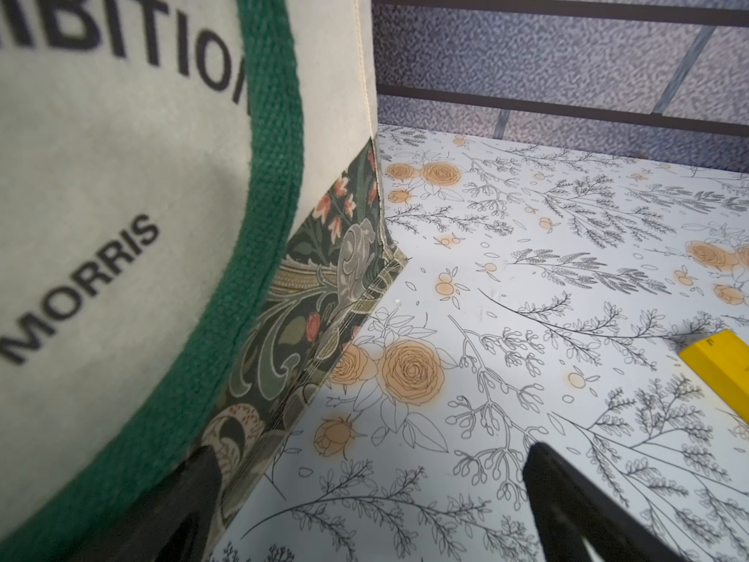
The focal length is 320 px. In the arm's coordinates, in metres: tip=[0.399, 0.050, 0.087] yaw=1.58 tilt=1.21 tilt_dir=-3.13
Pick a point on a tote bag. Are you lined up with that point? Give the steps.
Tote bag: pixel (60, 194)
Where the gripper would land if it went straight down: (369, 506)
Offset right in the image ≈ -0.053 m
Offset up in the image ≈ 0.019 m
Image right, in the arm's axes = (cos(yaw), sin(yaw)) = (cos(1.58), sin(1.58)) = (-0.009, 1.000)
Image up, in the arm's axes = (-sin(yaw), cos(yaw)) = (-1.000, -0.009)
Move = offset right × image right + offset up × image up = -0.053 × (-0.009, 1.000) + 0.019 × (-1.000, -0.009) = (-0.019, -0.053) m
Goal = tip + move = (0.399, 0.050) + (-0.019, -0.053) = (0.380, -0.003) m
Length of the move = √((-0.019)² + (-0.053)²) = 0.056 m
Lined up (within 0.02 m)? 0.056 ≥ 0.02, so no
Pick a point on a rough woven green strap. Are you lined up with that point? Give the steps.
Rough woven green strap: pixel (277, 170)
Where the gripper would land if it went straight down: (369, 506)
Offset right in the image ≈ -0.026 m
Offset up in the image ≈ 0.059 m
Image right, in the arm's axes = (cos(yaw), sin(yaw)) = (cos(1.58), sin(1.58)) = (-0.009, 1.000)
Image up, in the arm's axes = (-sin(yaw), cos(yaw)) = (-1.000, -0.009)
Move = offset right × image right + offset up × image up = -0.026 × (-0.009, 1.000) + 0.059 × (-1.000, -0.009) = (-0.059, -0.027) m
Goal = tip + move = (0.399, 0.050) + (-0.059, -0.027) = (0.340, 0.023) m
Length of the move = √((-0.059)² + (-0.027)²) = 0.065 m
Lined up (within 0.02 m)? 0.065 ≥ 0.02, so no
